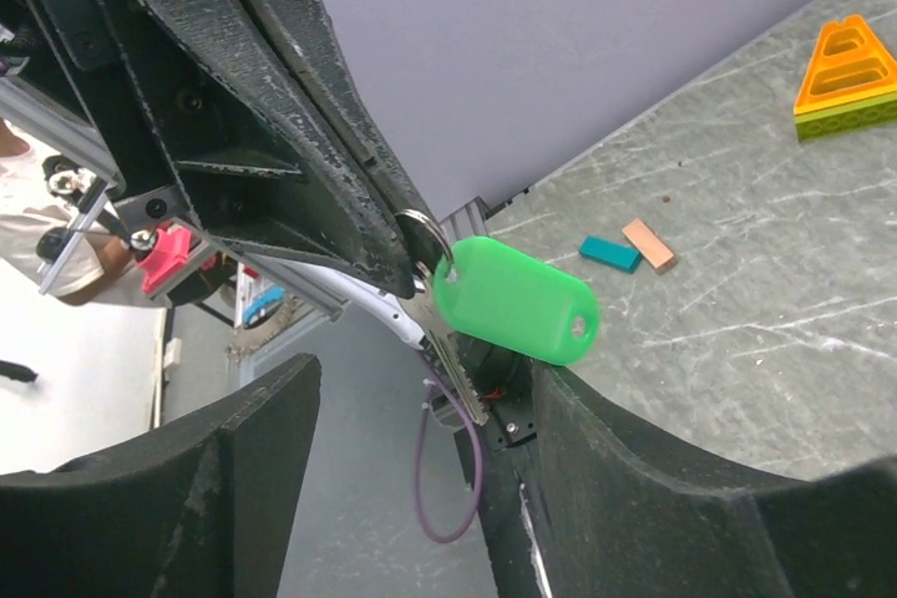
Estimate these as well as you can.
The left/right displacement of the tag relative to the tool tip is 2 centimetres right.
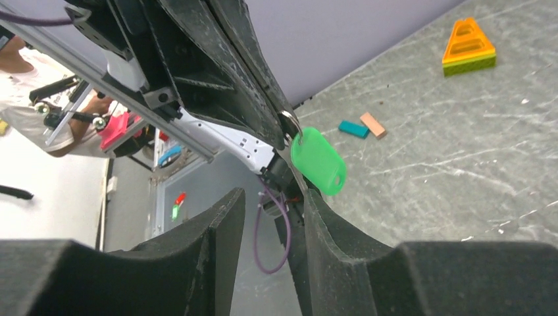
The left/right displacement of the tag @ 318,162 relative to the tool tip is 2 centimetres right.
